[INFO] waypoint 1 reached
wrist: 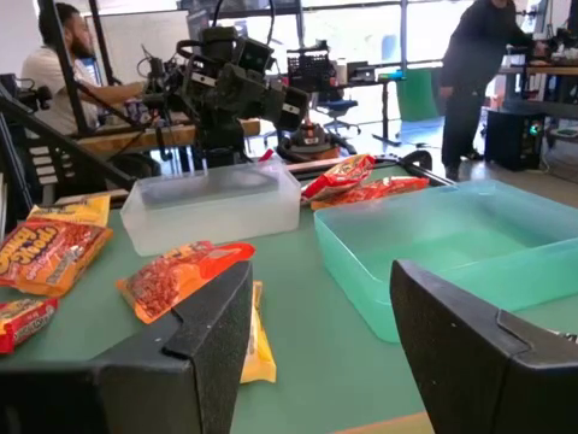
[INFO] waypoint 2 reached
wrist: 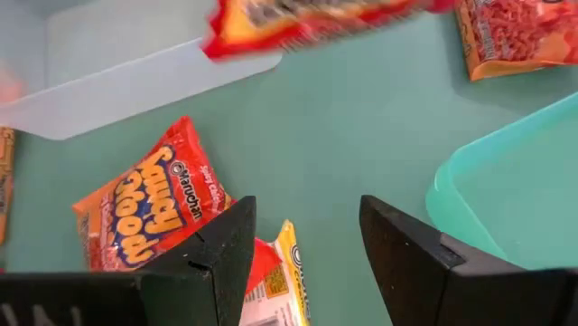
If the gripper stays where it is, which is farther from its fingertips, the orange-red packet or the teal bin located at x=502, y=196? the teal bin
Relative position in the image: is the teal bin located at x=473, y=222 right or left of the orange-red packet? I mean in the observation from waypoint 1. right
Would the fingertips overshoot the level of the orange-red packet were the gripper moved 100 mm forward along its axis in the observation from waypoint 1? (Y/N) N
